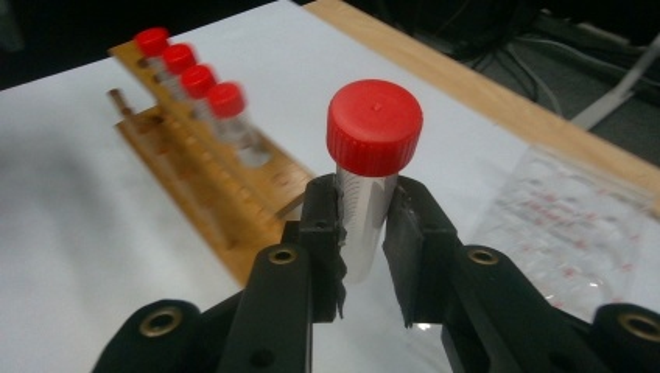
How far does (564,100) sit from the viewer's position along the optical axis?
139.0 cm

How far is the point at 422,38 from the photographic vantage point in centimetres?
152.6

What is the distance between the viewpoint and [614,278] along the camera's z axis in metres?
0.185

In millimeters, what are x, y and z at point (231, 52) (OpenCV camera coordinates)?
(-131, -182, 452)

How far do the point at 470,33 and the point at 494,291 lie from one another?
1673 millimetres

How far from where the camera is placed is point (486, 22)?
4.633 feet

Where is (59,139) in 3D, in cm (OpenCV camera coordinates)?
(-28.0, -5.0, 35.0)

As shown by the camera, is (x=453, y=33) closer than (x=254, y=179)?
No

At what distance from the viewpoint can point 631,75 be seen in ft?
4.170

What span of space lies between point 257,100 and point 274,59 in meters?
0.084

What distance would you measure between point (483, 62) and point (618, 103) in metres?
0.546

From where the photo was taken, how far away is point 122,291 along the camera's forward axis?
0.822 feet

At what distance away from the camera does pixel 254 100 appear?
1.280 feet

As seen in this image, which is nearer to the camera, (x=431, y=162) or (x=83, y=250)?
(x=83, y=250)

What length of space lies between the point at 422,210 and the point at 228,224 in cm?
21.6

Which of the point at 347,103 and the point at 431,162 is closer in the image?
the point at 347,103

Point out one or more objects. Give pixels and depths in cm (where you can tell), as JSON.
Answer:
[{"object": "wooden rack", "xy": [193, 177], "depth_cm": 29.8}, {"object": "clear plastic rack", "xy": [578, 226]}, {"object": "red cap", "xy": [374, 128], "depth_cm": 6.1}]

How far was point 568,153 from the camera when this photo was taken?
0.369 m
